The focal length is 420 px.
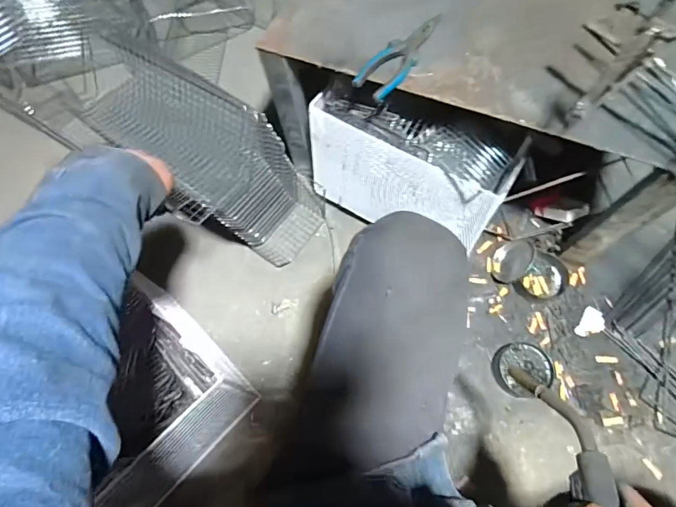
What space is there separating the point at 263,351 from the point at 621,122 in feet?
2.391

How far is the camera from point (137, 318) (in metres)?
0.624

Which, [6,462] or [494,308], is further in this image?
[494,308]

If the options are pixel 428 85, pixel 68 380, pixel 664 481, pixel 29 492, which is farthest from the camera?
pixel 664 481

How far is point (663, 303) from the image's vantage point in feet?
2.765

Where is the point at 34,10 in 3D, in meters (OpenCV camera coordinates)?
(-0.723, -0.580, 0.980)

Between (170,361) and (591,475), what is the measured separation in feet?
1.803

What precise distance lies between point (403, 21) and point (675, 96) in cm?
39.1

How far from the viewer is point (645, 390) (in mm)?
786

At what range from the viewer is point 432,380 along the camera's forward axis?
0.401 m

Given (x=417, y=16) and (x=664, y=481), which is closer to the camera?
(x=417, y=16)

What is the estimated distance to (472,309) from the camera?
863 millimetres

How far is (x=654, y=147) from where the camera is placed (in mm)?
532

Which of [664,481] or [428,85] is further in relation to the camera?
[664,481]

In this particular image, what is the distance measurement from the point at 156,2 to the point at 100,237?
1.085 meters

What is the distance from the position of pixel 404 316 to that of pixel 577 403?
0.590 m

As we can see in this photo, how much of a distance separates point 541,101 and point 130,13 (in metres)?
1.097

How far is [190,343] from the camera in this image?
0.744 m

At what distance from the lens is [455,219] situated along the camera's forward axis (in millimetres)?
724

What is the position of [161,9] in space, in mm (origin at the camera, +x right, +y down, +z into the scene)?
(-489, -677, 1134)

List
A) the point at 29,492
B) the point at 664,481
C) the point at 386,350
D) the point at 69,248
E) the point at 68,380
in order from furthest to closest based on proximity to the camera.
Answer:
1. the point at 664,481
2. the point at 386,350
3. the point at 69,248
4. the point at 68,380
5. the point at 29,492

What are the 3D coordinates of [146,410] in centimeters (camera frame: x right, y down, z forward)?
(-27.3, 22.2, 62.4)

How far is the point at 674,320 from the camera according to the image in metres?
0.832
